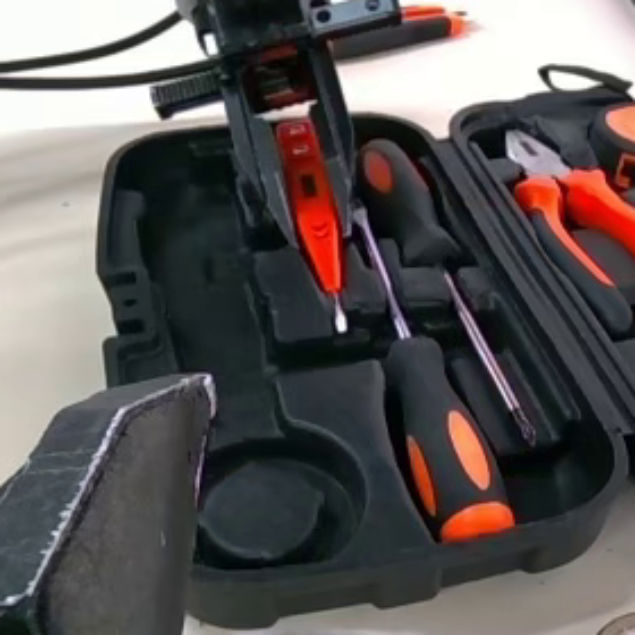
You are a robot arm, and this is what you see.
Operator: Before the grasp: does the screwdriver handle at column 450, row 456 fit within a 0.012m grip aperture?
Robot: nope
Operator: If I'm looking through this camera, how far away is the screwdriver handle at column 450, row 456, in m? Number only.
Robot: 0.260
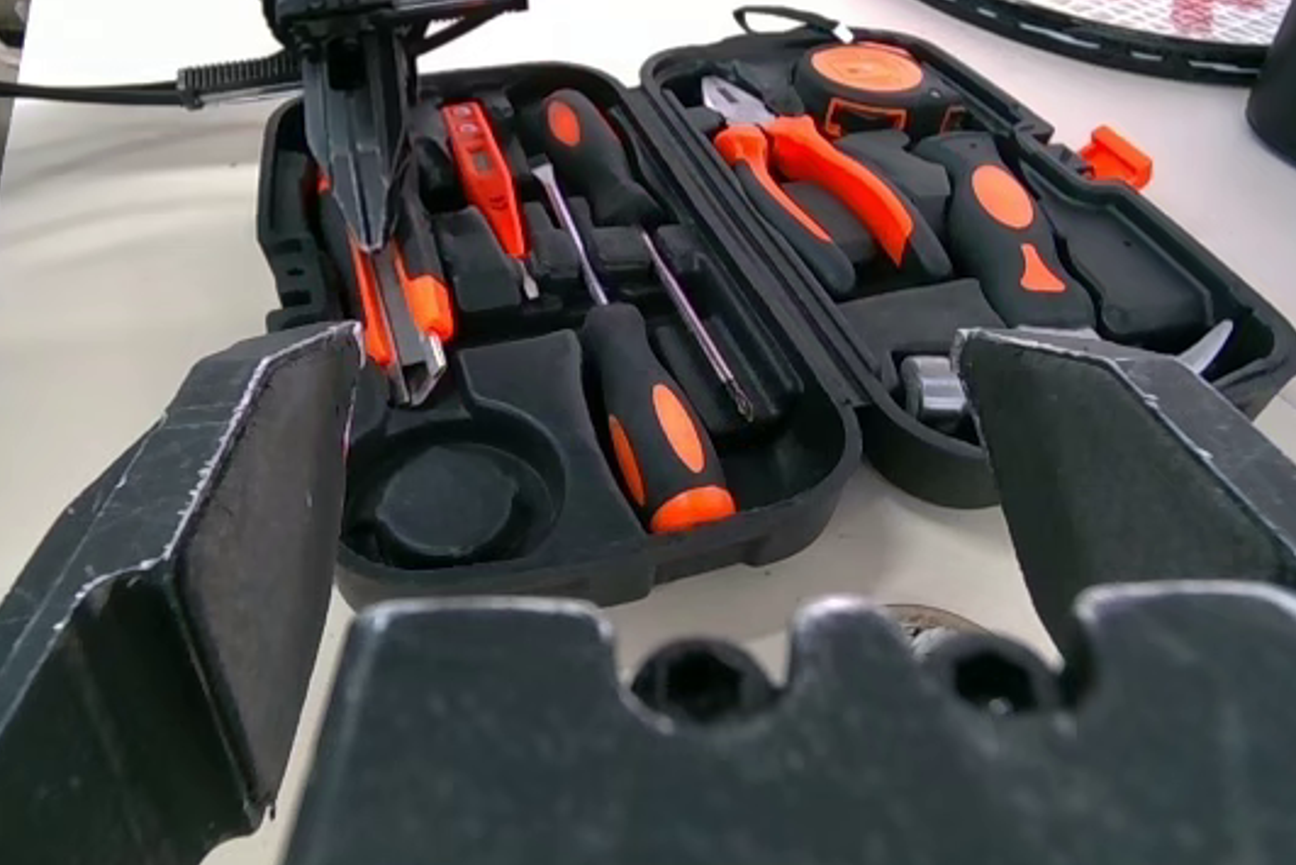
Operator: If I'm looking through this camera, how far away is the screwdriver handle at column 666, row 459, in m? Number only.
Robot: 0.242
